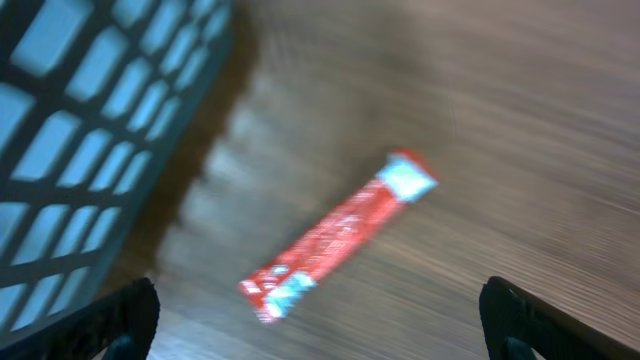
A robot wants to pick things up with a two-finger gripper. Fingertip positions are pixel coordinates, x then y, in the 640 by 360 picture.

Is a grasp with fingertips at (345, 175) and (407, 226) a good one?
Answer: Yes

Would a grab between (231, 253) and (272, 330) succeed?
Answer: No

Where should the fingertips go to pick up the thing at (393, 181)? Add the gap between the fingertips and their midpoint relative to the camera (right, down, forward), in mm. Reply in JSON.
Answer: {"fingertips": [[316, 205], [363, 260]], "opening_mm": 50, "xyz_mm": [13, 36, 229]}

